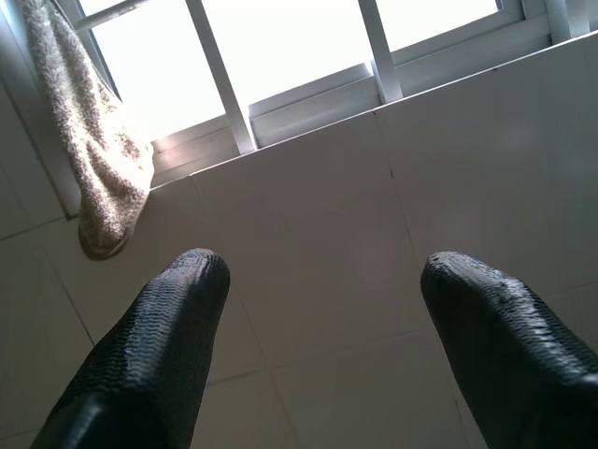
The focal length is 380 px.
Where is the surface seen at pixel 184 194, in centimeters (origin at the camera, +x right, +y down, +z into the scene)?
(-12.0, -3.1, 38.5)

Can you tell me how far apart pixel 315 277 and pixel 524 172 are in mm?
226

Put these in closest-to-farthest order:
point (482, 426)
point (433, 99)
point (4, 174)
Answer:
1. point (482, 426)
2. point (433, 99)
3. point (4, 174)

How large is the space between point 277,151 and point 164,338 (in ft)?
1.044

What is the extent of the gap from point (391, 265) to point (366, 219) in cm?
5.5

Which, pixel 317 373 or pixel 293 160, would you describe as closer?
pixel 293 160

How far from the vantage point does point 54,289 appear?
0.425m

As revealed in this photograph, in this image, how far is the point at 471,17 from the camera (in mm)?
423

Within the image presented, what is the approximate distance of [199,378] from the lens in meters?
0.080

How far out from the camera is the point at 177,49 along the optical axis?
447 millimetres

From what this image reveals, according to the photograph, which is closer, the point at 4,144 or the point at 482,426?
the point at 482,426

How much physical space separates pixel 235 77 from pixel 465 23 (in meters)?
0.260

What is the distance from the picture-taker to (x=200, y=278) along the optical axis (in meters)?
0.085

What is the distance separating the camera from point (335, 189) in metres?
0.375

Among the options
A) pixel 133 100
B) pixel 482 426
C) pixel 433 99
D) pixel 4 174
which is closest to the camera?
pixel 482 426

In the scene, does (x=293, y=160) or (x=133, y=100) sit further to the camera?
(x=133, y=100)

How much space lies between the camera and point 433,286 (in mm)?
95

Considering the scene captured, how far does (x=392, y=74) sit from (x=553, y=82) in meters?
0.146

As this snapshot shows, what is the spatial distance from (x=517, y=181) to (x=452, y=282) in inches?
12.89

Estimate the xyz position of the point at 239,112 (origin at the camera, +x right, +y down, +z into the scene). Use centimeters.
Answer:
(-6.9, -12.2, 41.5)

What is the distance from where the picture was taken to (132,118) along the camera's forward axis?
44.3 cm

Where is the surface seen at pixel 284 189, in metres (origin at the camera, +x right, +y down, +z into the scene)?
(-0.018, -0.035, 0.379)

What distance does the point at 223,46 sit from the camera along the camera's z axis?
0.414m
